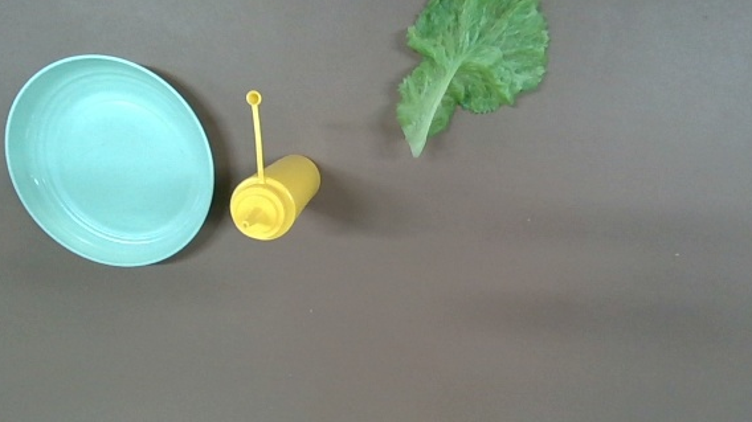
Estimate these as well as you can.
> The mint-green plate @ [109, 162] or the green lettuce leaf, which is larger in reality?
The mint-green plate.
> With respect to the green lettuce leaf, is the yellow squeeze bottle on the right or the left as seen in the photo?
Left.
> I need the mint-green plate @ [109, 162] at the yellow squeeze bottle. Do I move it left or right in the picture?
Right.
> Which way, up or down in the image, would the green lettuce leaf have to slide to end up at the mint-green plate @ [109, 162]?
Down.
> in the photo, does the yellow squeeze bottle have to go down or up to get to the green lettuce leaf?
Up.
